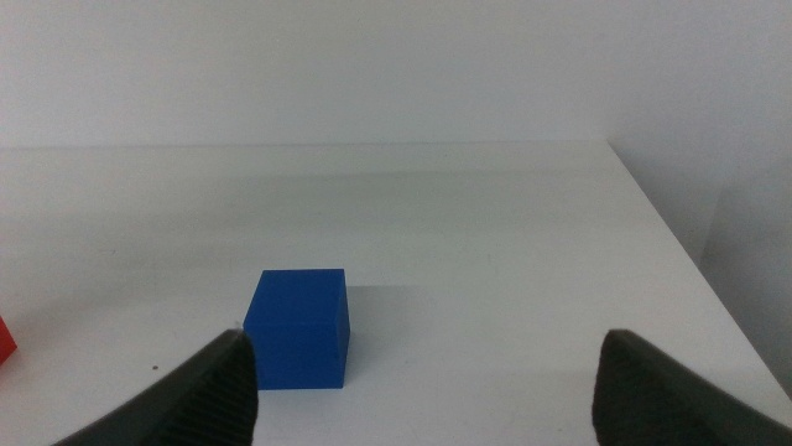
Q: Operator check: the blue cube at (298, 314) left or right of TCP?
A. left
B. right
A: A
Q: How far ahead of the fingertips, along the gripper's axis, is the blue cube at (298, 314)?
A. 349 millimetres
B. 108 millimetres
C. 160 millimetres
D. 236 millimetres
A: C
